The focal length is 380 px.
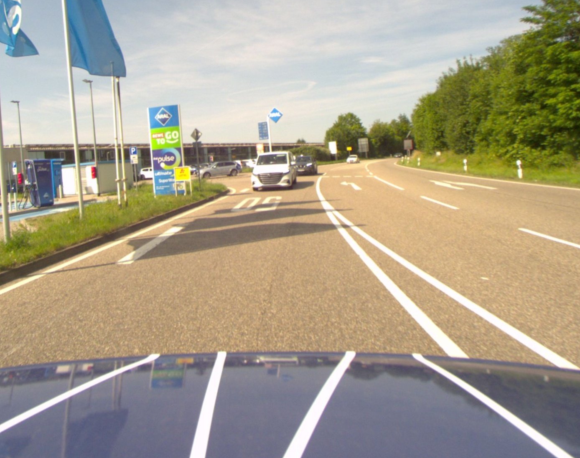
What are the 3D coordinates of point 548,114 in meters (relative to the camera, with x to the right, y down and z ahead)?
(13.76, -6.49, 23.00)

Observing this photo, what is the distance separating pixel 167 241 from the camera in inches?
312

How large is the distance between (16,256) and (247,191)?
13988 mm

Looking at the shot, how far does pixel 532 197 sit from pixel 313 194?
7487mm

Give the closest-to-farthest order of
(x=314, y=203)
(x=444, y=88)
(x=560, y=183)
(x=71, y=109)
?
(x=71, y=109), (x=314, y=203), (x=560, y=183), (x=444, y=88)

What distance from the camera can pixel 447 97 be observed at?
39632mm

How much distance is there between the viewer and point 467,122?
121 ft

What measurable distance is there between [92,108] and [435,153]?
4565 centimetres

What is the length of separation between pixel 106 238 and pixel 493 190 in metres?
15.8

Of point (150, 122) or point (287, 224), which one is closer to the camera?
point (287, 224)

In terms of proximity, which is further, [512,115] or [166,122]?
[512,115]

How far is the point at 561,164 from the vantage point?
76.2 feet

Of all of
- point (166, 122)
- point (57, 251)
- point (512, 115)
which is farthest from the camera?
point (512, 115)

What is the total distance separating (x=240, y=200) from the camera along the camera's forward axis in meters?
15.3

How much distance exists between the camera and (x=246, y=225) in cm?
955

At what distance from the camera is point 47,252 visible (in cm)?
594

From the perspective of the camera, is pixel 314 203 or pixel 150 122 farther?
pixel 150 122

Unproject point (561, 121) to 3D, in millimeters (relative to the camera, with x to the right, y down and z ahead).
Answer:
(13560, -5740, 21734)

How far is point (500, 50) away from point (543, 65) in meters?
18.0

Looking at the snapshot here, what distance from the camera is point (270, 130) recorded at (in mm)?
48738

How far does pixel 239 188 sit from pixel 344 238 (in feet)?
47.8

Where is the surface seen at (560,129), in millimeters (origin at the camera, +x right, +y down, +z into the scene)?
(14590, -5784, 23597)

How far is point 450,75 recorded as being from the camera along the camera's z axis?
132 ft
